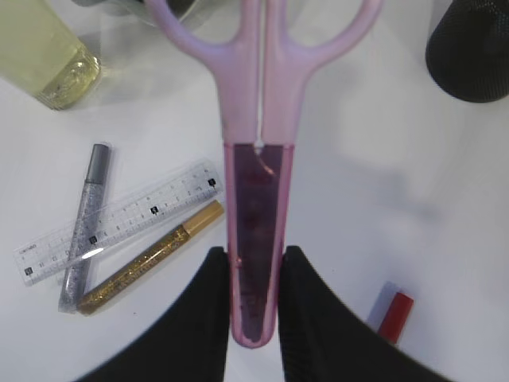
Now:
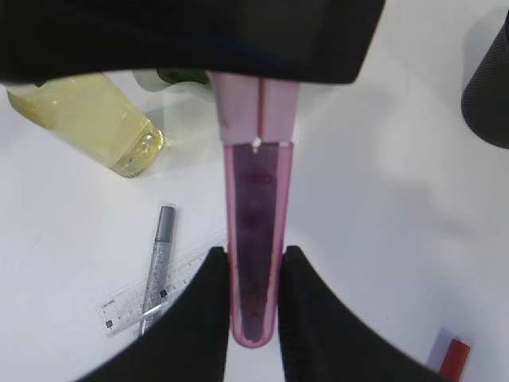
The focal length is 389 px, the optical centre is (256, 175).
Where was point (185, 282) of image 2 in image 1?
[119, 228]
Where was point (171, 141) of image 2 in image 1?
[108, 71]
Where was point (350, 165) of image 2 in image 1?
[307, 111]
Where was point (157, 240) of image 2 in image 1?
[88, 182]
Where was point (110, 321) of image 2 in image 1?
[29, 269]
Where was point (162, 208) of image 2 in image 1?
[95, 146]
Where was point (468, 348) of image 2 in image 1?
[412, 301]
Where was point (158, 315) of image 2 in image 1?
[88, 265]
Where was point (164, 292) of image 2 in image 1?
[93, 238]
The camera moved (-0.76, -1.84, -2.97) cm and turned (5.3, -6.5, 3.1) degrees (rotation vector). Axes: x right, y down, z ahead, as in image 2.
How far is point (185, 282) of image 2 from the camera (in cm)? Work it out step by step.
Same point in image 1: (119, 228)
Lens distortion: small
Corrected for the turn = (119, 228) rotated by (-5.3, 6.5, -3.1) degrees = (169, 269)
Disparity in x = 169 - 185 = -16 px
Pixels from centre = 169 - 256 = -87 px
Depth = (focal length * move right - pixels from centre * move ahead) / disparity = (389 * (-0.76) - (-87) * (-2.97)) / (-16) = (-295.64 - 258.39) / (-16) = -554.03 / (-16) = 34.6 cm
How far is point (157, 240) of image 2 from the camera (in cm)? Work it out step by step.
Same point in image 1: (88, 182)
Lens distortion: small
Corrected for the turn = (88, 182) rotated by (-5.3, 6.5, -3.1) degrees = (139, 225)
Disparity in x = 139 - 157 = -18 px
Pixels from centre = 139 - 256 = -117 px
Depth = (focal length * move right - pixels from centre * move ahead) / disparity = (389 * (-0.76) - (-117) * (-2.97)) / (-18) = (-295.64 - 347.49) / (-18) = -643.13 / (-18) = 35.7 cm
